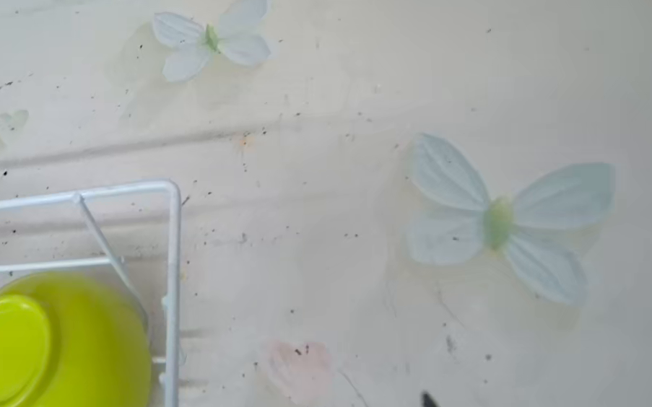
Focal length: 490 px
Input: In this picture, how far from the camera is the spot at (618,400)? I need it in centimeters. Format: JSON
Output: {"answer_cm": 28.1}
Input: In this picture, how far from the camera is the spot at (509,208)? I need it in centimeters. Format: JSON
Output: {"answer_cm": 32.3}
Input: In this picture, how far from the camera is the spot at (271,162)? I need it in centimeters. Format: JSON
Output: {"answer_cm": 33.8}
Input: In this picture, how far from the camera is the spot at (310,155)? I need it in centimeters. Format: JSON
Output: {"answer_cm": 34.1}
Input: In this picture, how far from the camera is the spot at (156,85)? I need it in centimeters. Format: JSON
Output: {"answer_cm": 37.0}
